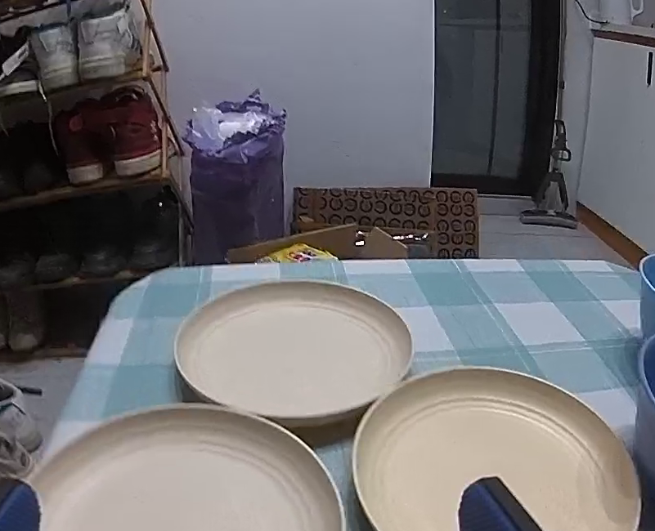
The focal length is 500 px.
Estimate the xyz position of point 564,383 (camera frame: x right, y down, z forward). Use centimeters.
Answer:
(21.3, 9.6, 40.2)

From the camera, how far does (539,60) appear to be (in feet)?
6.05

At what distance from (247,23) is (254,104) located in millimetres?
213

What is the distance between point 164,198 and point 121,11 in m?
0.46

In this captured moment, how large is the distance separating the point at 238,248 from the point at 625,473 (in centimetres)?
81.1

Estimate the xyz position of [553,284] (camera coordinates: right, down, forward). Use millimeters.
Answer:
(277, 16, 571)

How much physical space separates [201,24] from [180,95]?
18.4 centimetres

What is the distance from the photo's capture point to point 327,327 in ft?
1.51

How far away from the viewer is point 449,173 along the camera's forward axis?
2041 millimetres

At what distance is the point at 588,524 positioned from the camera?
10.22 inches

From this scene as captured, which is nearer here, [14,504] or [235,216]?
[14,504]

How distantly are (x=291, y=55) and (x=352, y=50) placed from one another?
5.77 inches

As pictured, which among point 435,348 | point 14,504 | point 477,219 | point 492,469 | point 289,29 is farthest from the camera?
point 477,219

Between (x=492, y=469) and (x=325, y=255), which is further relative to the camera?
(x=325, y=255)

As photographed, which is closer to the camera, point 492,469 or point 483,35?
point 492,469

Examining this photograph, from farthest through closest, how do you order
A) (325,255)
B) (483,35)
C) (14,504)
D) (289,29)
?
(483,35) → (289,29) → (325,255) → (14,504)

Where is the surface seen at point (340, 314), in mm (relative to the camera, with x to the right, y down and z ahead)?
(12, 46, 473)

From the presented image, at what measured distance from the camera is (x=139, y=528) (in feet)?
0.83

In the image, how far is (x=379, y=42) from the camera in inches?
45.15

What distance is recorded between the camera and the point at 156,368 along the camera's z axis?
1.332ft

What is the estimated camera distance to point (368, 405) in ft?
1.10

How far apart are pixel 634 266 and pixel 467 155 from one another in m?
0.82

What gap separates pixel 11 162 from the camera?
36.64 inches
